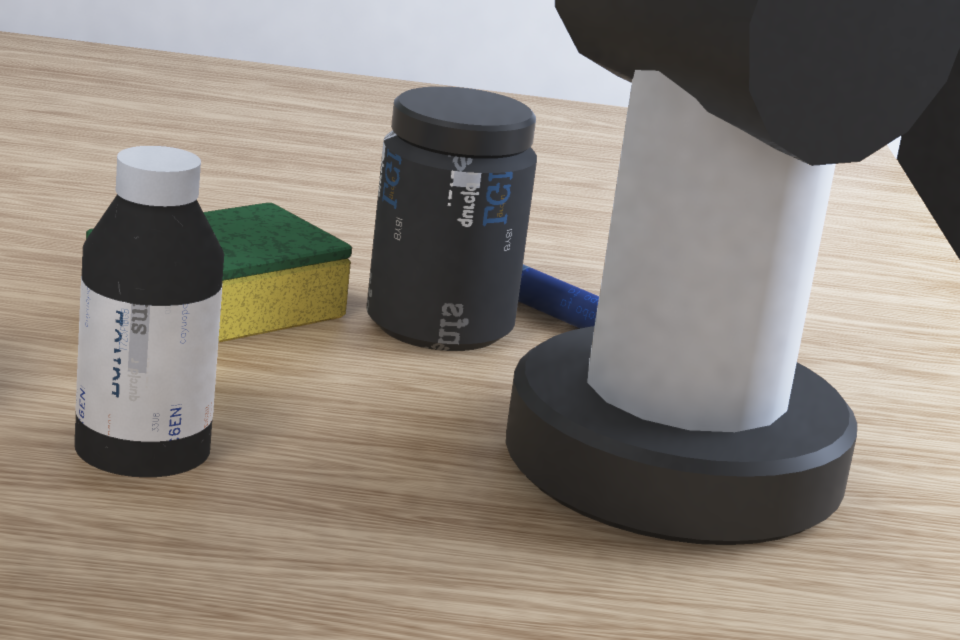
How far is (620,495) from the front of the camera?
70.2 cm

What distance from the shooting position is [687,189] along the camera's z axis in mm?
686

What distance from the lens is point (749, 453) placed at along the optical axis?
2.307 feet

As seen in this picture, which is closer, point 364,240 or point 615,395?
point 615,395

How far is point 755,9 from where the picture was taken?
0.62 meters

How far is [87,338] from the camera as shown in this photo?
27.27 inches

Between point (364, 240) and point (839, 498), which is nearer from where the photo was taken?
point (839, 498)

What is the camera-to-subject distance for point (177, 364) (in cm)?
69.1

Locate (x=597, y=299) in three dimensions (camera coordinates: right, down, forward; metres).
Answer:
(0.055, -0.010, 0.884)

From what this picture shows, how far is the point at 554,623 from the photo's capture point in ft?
2.10

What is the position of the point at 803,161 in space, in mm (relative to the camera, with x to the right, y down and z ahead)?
(114, -56, 663)

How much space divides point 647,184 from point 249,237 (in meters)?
0.23

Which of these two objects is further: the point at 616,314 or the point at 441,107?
the point at 441,107

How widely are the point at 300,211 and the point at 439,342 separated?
0.19m

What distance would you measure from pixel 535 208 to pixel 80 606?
0.49 metres

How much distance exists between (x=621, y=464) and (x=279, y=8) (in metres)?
0.65

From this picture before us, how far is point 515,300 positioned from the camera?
2.821 ft

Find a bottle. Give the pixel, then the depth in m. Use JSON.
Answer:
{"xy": [149, 321], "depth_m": 0.680}
